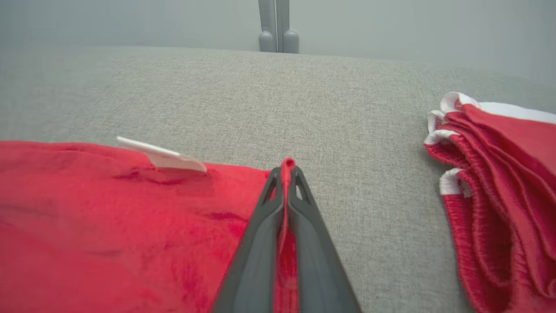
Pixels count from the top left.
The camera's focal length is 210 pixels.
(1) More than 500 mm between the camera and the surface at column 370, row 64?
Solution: no
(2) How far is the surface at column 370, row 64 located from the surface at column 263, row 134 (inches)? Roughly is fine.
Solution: roughly 6 in
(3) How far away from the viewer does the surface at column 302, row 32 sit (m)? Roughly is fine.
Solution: roughly 0.50 m
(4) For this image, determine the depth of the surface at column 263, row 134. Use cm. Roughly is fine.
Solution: roughly 18 cm
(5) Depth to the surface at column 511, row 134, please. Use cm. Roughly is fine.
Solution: roughly 12 cm
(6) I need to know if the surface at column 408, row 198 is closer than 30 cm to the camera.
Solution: yes
